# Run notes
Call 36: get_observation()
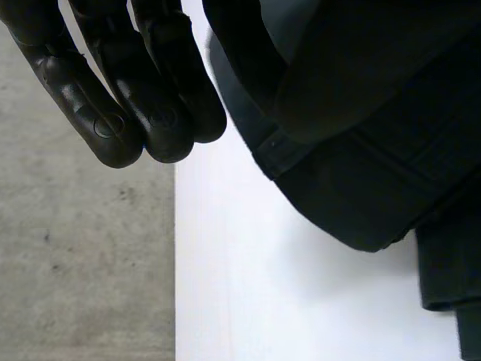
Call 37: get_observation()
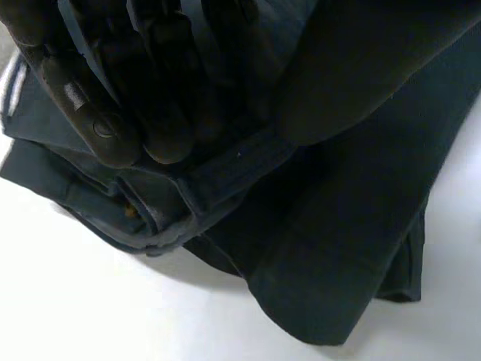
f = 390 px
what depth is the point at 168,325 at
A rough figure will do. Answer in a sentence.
In camera coordinates, the point at 168,325 has a depth of 25 cm.
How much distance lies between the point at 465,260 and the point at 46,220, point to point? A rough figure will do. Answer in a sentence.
The actual distance between the point at 465,260 and the point at 46,220 is close to 32 cm.
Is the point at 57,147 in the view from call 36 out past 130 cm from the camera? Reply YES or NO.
NO
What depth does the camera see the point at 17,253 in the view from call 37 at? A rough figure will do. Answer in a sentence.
The depth of the point at 17,253 in the view from call 37 is 35 cm.
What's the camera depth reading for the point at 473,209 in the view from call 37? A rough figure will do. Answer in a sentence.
Measured from the camera, the point at 473,209 in the view from call 37 is 21 cm away.
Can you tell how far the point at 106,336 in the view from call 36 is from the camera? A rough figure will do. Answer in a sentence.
The point at 106,336 in the view from call 36 is at a depth of 46 cm.
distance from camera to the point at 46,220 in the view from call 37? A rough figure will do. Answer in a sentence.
From where the picture was taken, the point at 46,220 in the view from call 37 is about 34 cm away.
